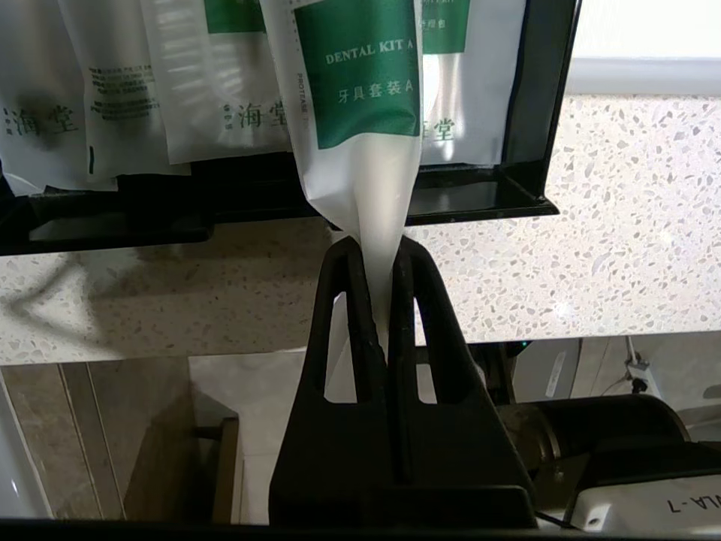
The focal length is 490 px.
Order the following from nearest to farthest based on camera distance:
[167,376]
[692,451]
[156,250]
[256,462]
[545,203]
[545,203], [156,250], [692,451], [167,376], [256,462]

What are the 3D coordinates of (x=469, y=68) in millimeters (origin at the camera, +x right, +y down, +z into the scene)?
(40, -74, 182)

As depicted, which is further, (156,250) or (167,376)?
(167,376)

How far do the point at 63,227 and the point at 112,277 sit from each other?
2.23 inches

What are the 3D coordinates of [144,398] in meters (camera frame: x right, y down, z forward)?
(-0.390, 0.231, 0.856)

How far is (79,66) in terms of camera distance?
15.8 centimetres

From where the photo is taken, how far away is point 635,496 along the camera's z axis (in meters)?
0.465

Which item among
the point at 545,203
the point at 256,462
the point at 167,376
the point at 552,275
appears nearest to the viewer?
the point at 545,203

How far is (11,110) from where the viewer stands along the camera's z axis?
0.514ft

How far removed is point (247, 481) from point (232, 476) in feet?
0.965

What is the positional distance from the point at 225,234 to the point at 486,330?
14.5 cm

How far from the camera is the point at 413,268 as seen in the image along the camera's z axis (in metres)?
0.120

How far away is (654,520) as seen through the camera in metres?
0.446

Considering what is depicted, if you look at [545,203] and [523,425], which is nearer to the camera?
[545,203]

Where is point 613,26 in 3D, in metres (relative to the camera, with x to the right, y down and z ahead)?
(0.102, -0.099, 0.203)

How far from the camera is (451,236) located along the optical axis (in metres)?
0.236

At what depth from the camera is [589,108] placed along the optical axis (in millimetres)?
218

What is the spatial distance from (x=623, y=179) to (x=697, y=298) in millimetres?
95

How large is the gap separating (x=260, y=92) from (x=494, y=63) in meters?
0.086

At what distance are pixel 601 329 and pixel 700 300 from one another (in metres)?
0.058

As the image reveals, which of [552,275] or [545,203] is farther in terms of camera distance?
[552,275]

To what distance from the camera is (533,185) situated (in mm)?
183

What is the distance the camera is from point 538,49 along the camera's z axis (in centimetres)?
17.5
